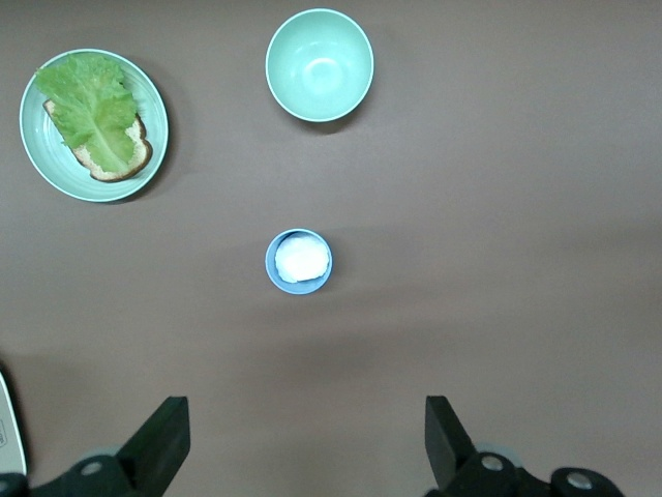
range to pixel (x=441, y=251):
57.6 centimetres.
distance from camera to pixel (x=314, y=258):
57.0 centimetres.
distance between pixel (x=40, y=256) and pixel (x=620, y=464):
93.0 centimetres.
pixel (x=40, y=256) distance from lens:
58.5 centimetres.
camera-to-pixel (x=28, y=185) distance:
57.2 centimetres.
